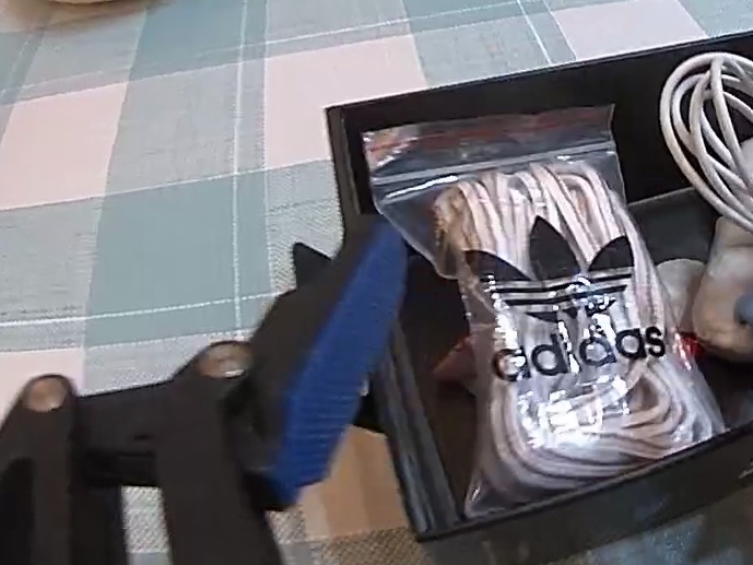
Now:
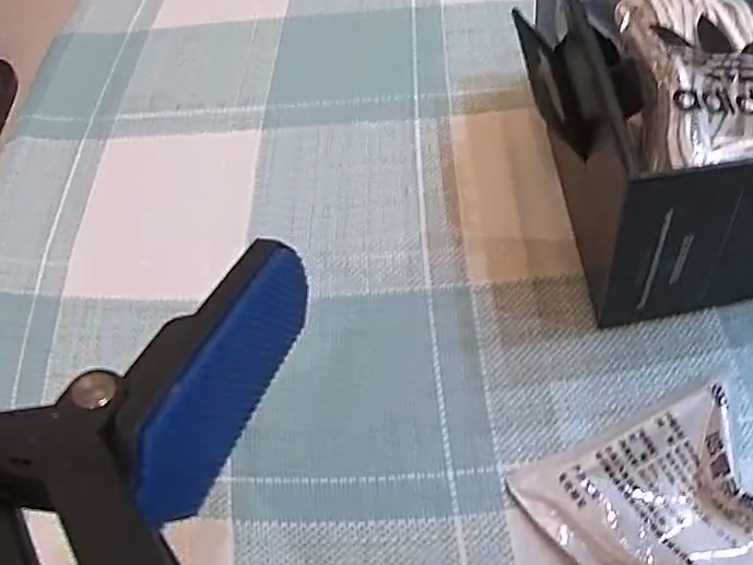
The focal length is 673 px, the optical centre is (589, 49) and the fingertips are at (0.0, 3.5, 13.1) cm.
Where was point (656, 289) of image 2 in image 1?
[507, 562]
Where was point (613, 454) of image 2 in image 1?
out of view
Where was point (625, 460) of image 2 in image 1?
out of view
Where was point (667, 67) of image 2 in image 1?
[487, 311]
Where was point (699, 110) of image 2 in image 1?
[529, 376]
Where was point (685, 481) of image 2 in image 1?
out of view
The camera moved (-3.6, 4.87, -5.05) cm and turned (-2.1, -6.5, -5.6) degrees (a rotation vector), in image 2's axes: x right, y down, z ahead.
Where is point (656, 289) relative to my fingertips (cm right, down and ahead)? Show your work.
In image 1: (507, 562)
Lens distortion: too large to triangulate
Depth by eye ≈ 18.3 cm
Right of the camera ≈ 1.9 cm
Down from the camera ≈ 6.9 cm
From the fingertips = (right, down, depth) - fingertips = (1.9, 6.9, 18.3) - (0.0, 3.5, 13.1) = (1.9, 3.4, 5.2) cm
Would closing now pinch that exact spot? no
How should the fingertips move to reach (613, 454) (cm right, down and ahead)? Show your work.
In image 1: out of view, so can't triangulate
Depth by eye ≈ 15.6 cm
Right of the camera ≈ 0.6 cm
Down from the camera ≈ 10.8 cm
From the fingertips = (right, down, depth) - fingertips = (0.6, 10.8, 15.6) - (0.0, 3.5, 13.1) = (0.6, 7.3, 2.5) cm
Would closing now pinch that exact spot? no
